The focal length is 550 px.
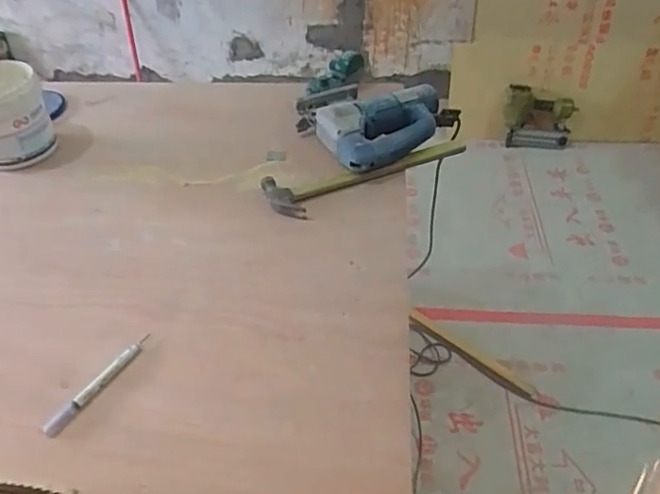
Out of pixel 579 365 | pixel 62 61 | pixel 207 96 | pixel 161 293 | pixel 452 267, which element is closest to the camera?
pixel 161 293

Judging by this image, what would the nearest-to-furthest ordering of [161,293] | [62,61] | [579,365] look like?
[161,293] < [579,365] < [62,61]

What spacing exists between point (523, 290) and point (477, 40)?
1174 millimetres

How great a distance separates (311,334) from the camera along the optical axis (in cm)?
72.3

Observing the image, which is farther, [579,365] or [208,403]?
[579,365]

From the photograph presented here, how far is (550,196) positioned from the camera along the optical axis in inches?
83.94

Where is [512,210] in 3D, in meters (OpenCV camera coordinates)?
(0.673, -0.134, 2.020)

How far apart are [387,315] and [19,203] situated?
654mm

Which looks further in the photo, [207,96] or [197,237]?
[207,96]

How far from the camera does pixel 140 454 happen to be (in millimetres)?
609

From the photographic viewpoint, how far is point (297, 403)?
0.64 meters

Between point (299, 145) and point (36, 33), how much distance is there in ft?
5.43

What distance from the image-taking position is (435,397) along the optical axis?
1477 millimetres

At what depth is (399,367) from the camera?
2.175ft

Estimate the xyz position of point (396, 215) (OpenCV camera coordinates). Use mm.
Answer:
(104, -50, 862)

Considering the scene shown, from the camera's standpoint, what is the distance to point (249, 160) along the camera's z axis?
101.0cm

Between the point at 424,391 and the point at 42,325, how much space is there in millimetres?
1028

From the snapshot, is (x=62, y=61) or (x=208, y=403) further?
(x=62, y=61)

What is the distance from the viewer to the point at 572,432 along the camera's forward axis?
1402mm

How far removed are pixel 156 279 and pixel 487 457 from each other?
981 millimetres

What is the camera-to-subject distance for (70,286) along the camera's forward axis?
788 mm

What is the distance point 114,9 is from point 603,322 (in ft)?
6.72

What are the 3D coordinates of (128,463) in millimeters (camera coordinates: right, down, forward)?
(-221, 238, 603)
